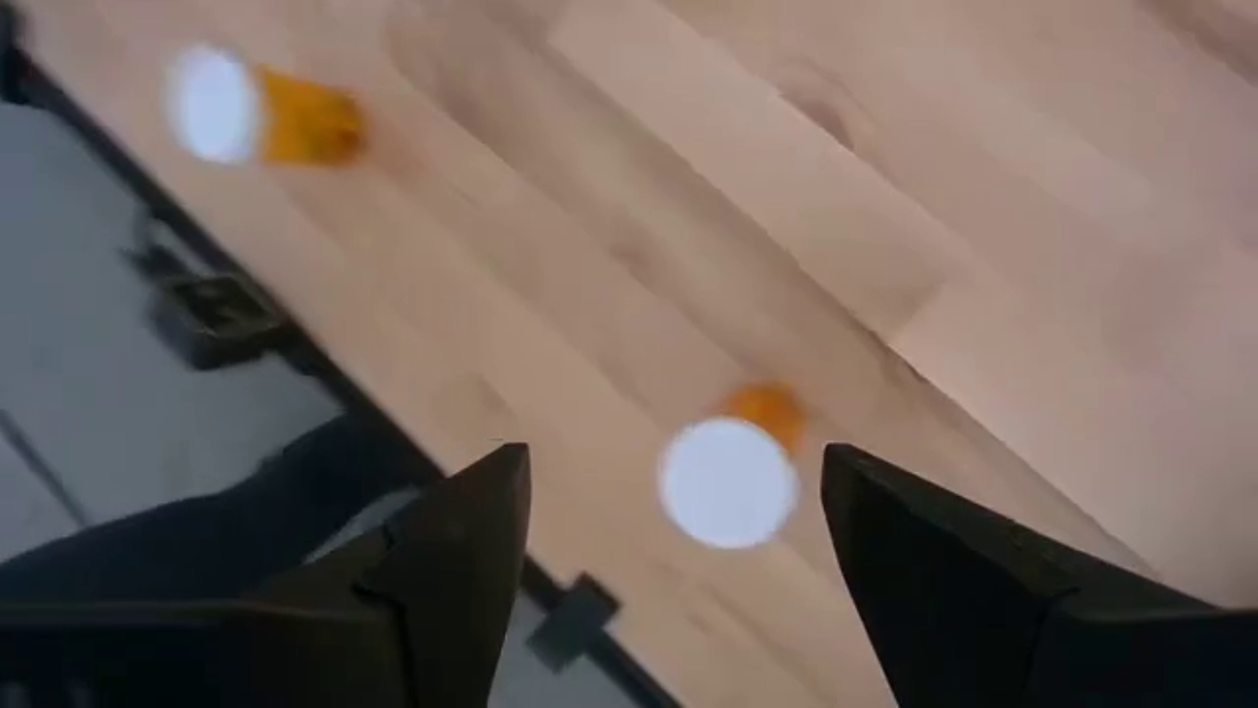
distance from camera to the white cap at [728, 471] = 210 millimeters
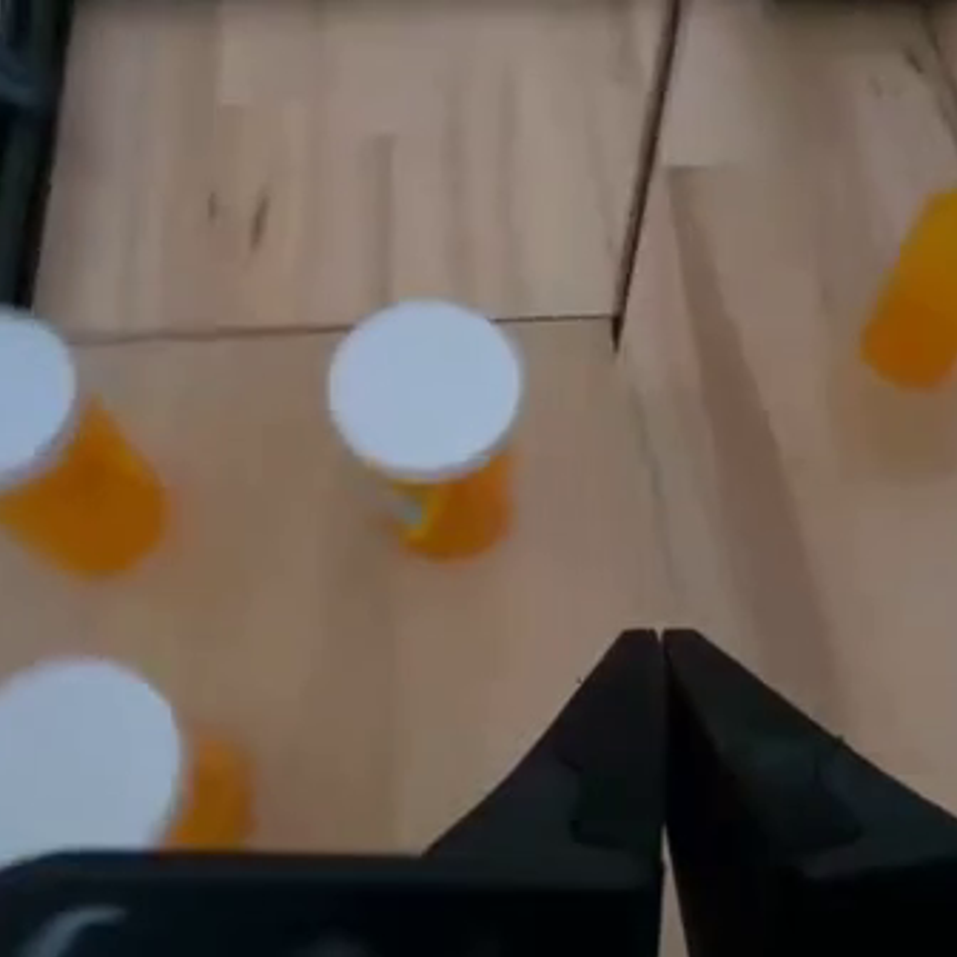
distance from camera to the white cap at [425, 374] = 211 millimeters
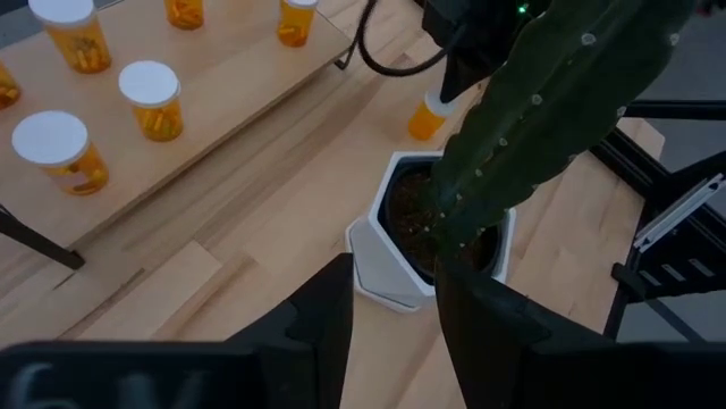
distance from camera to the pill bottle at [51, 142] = 266 millimeters
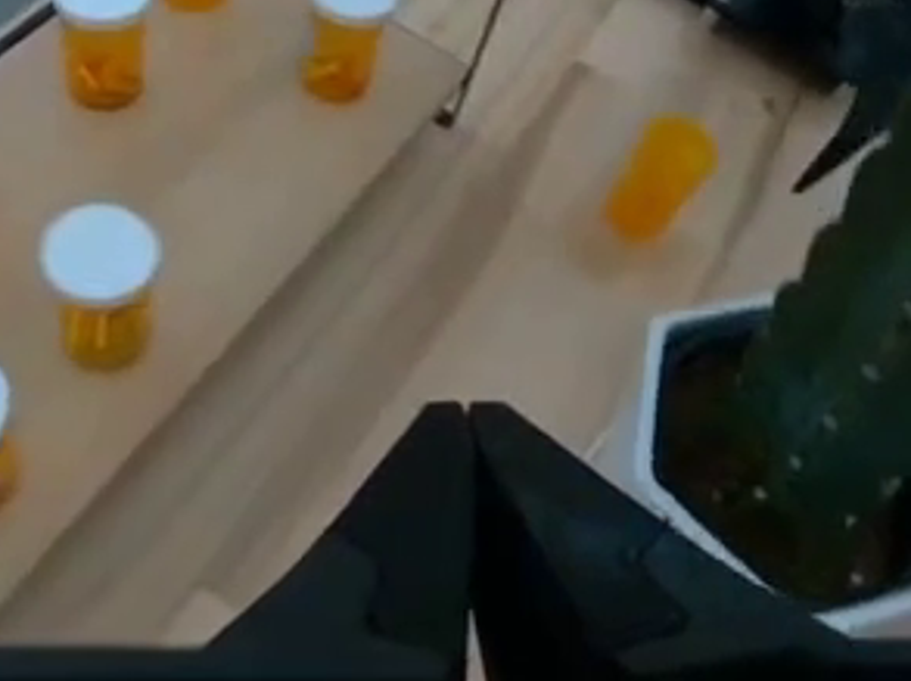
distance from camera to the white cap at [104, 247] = 395 millimeters
